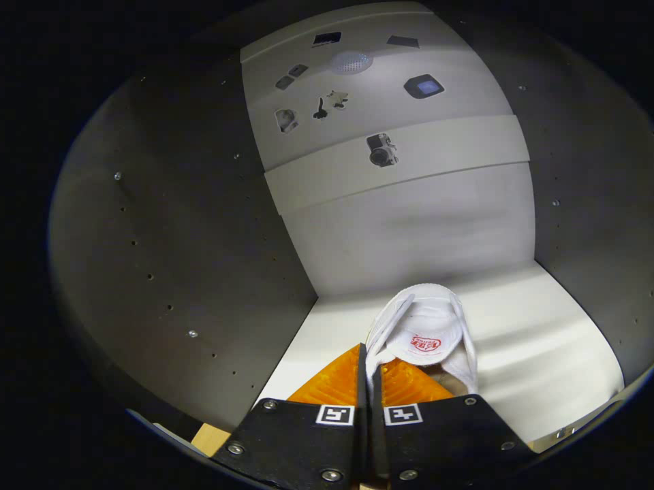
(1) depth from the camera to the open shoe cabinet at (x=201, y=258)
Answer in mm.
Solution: Approximately 182 mm.
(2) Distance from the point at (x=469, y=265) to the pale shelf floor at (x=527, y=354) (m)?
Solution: Approximately 0.156 m.
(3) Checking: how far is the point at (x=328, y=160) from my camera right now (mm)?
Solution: Approximately 243 mm.
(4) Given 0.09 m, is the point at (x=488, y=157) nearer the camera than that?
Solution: No.
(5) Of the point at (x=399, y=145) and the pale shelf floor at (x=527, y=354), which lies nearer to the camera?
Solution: The pale shelf floor at (x=527, y=354).
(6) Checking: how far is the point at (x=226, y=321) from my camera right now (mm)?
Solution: Approximately 187 mm.
